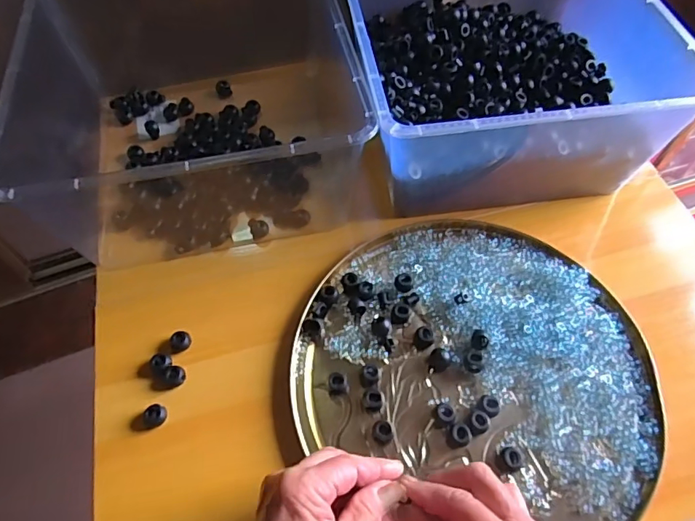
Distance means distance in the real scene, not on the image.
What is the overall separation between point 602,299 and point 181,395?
1.250ft

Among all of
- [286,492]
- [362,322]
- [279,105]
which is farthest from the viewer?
[279,105]

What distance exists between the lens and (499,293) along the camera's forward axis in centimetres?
45.2

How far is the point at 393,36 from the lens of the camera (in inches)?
20.76

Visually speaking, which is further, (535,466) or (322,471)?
(535,466)

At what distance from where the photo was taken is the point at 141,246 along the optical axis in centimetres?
49.9

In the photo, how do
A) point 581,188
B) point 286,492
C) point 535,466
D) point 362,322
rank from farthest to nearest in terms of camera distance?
point 581,188 > point 362,322 > point 535,466 > point 286,492

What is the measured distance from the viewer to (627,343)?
428mm

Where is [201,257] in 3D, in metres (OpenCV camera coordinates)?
(-0.143, -0.003, 0.487)

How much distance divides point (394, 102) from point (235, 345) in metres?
0.286

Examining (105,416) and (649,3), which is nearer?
(105,416)

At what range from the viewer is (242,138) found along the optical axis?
21.87 inches

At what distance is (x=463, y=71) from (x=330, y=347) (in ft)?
1.055

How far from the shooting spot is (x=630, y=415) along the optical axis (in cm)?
39.8

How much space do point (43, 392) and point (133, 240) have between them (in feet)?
2.561

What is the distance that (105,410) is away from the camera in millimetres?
411

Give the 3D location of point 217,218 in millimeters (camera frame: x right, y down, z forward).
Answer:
(-130, -42, 499)

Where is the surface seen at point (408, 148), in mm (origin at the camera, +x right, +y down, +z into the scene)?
(54, -100, 438)

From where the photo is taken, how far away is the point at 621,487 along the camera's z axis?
1.226ft

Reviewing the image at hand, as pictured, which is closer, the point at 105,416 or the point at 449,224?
the point at 105,416

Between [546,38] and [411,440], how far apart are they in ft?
1.526

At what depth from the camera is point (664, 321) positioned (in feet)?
1.487

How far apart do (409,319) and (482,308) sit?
0.215 ft
